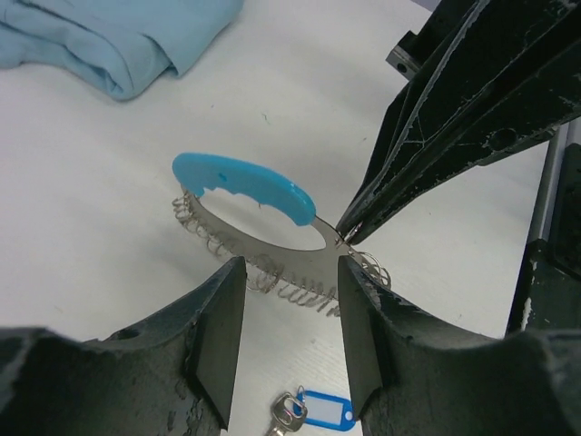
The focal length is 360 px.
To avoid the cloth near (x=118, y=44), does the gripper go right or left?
right

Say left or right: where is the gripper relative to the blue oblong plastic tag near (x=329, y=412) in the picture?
left

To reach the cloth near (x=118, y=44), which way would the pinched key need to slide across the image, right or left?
left

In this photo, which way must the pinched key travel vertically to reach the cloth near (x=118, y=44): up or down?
up

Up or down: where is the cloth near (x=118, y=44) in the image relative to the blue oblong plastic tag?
up

